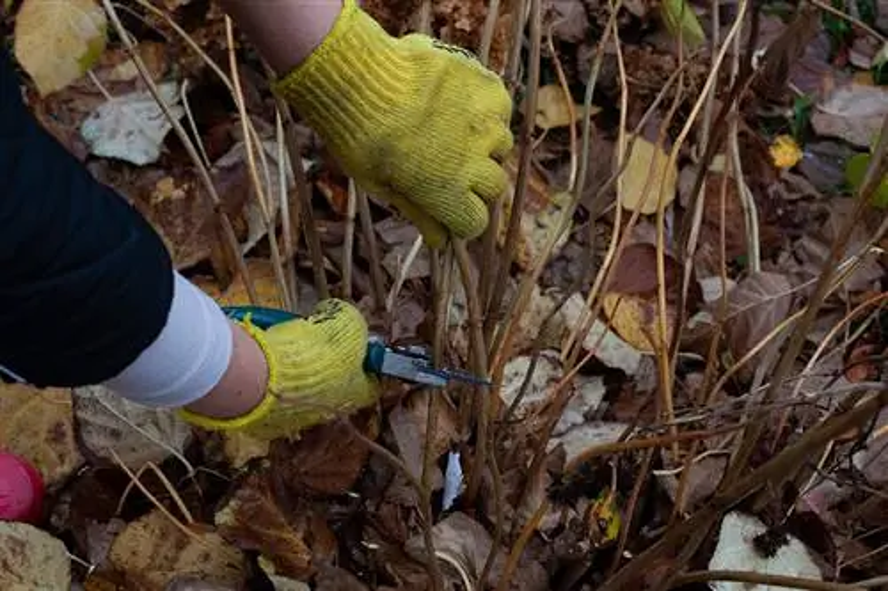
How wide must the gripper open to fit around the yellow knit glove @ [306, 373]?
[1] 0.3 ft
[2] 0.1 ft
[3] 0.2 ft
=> 1
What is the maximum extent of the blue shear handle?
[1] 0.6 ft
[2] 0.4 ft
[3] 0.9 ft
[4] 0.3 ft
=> 2
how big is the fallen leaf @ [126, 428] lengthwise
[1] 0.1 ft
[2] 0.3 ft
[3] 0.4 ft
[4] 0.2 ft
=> 2
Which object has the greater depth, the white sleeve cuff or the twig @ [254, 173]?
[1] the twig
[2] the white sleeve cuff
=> 1
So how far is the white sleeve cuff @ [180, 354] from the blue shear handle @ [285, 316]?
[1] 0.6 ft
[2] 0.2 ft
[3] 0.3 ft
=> 1
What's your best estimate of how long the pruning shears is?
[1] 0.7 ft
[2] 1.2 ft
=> 1
